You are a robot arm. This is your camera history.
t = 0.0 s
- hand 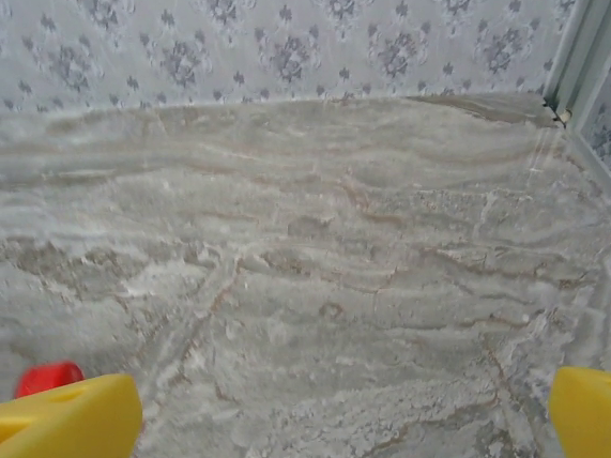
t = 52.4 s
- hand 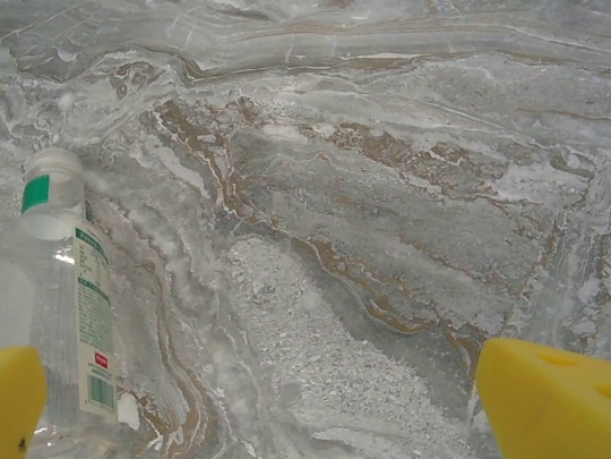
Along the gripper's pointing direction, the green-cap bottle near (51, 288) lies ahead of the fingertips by 12.8 cm.
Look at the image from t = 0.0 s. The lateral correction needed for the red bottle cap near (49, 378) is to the left.
